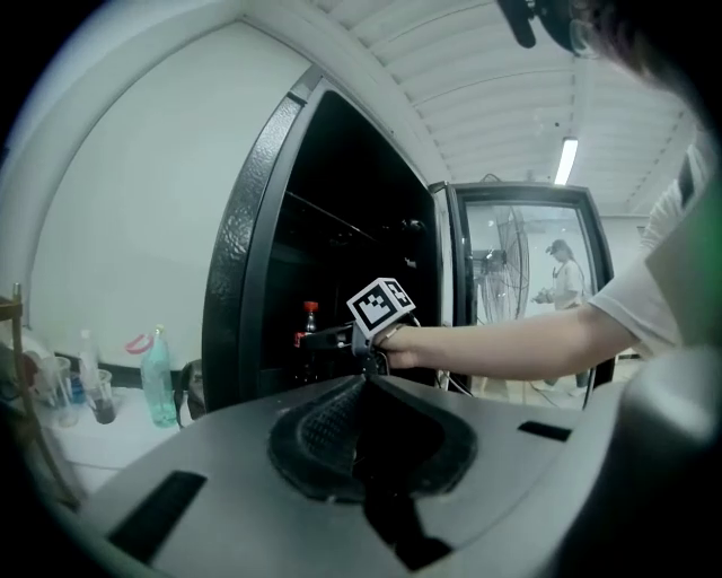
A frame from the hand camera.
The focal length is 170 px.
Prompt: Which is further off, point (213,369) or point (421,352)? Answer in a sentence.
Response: Of the two, point (213,369) and point (421,352), the farther is point (421,352).

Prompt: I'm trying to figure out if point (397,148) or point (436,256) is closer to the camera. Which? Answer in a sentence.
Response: Between point (397,148) and point (436,256), the one that comes first in depth is point (397,148).

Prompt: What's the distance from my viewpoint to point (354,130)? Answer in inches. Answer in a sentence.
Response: In camera coordinates, point (354,130) has a depth of 8.2 in.

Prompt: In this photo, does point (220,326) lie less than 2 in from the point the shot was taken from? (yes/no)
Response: No

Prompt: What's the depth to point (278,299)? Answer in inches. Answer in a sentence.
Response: The picture puts point (278,299) at a depth of 15.7 in.

